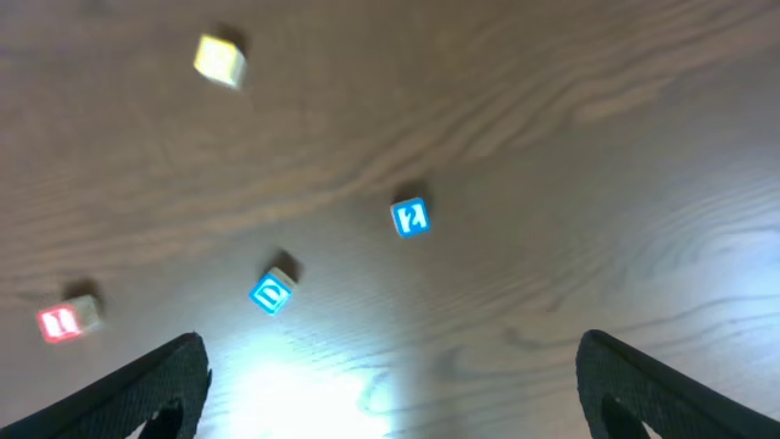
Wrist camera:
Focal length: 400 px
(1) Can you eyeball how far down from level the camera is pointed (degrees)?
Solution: 84°
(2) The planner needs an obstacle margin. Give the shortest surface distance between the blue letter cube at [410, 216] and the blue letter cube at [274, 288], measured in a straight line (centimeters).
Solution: 11.1cm
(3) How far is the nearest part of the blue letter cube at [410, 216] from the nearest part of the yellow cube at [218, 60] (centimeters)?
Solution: 18.5cm
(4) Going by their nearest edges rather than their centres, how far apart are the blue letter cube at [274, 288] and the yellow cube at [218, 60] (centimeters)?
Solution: 17.6cm
